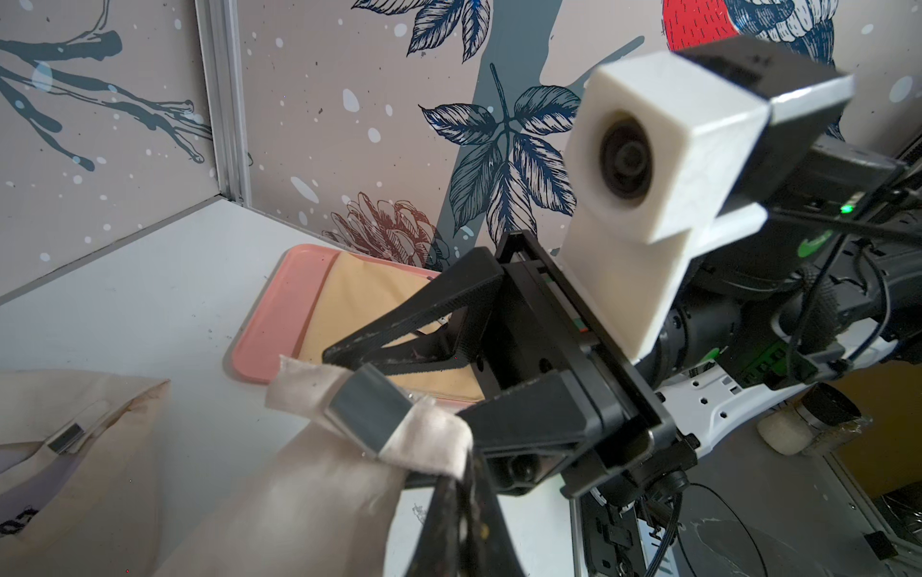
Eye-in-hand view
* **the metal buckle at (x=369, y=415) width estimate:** 2.0cm
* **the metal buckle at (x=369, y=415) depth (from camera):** 9.6cm
